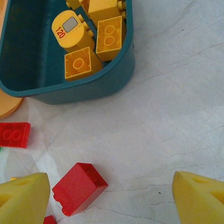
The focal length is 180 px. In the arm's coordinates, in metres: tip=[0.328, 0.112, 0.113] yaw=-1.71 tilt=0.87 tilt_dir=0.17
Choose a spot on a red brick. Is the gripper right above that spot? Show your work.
Red brick: at (79, 188)
Going straight down, the gripper lands at: (144, 180)
Offset right in the picture ≈ -0.055 m
Offset up in the picture ≈ -0.006 m
Picture right, in the arm's axes = (cos(yaw), sin(yaw)) = (cos(-1.71), sin(-1.71)) = (-0.139, -0.990)
Picture up, in the arm's axes = (-sin(yaw), cos(yaw)) = (0.990, -0.139)
Move = offset right · picture right + offset up · picture up = -0.055 · (-0.139, -0.990) + (-0.006) · (0.990, -0.139) = (0.002, 0.055) m
Goal = tip + move = (0.328, 0.112) + (0.002, 0.055) = (0.330, 0.167) m
Distance to move = √(0.002² + 0.055²) = 0.055 m
Lined up (within 0.02 m)? 0.055 ≥ 0.02, so no
